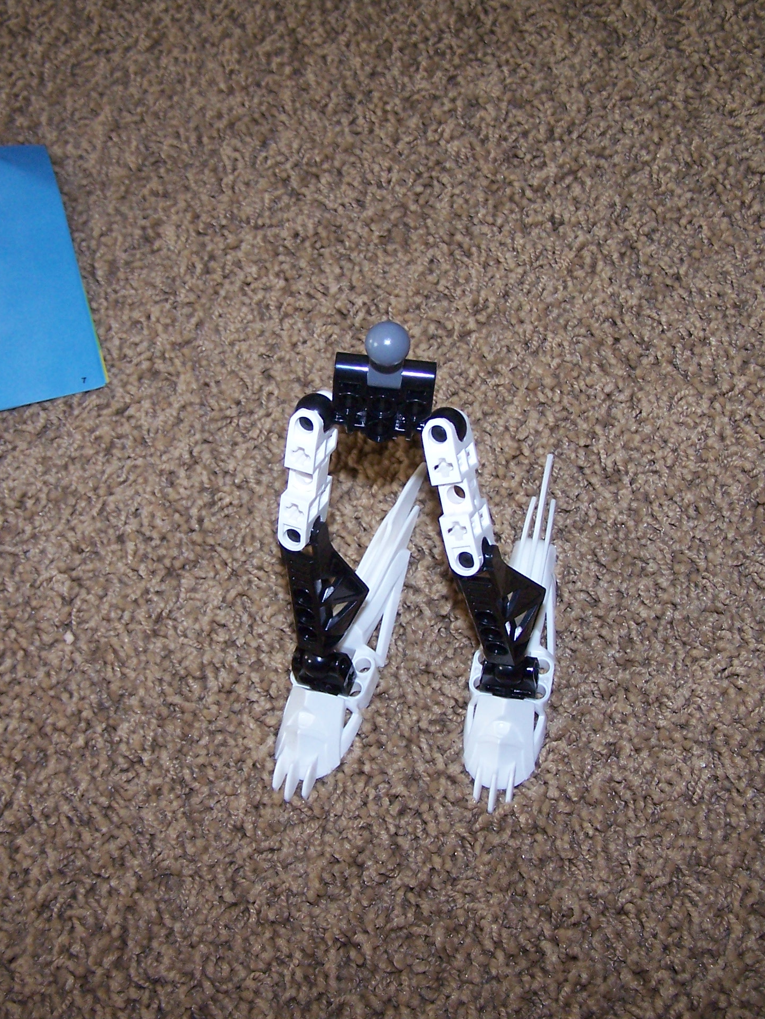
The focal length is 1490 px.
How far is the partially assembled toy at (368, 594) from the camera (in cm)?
39.1
